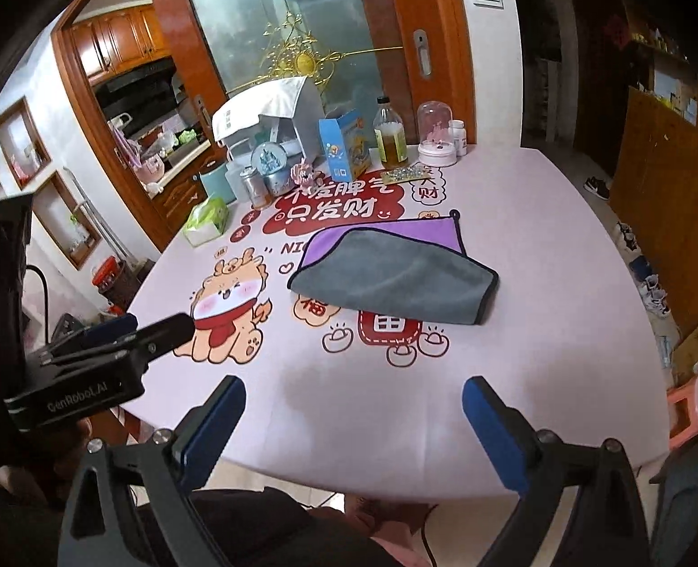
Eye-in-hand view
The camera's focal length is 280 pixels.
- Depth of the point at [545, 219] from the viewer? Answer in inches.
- That's 17.7 in.
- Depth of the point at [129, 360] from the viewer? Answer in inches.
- That's 3.5 in.
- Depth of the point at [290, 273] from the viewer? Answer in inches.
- That's 19.5 in.
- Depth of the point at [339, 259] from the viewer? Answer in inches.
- That's 18.7 in.
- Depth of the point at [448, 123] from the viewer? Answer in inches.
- That's 23.0 in.
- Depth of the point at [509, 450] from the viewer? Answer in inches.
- That's 2.6 in.
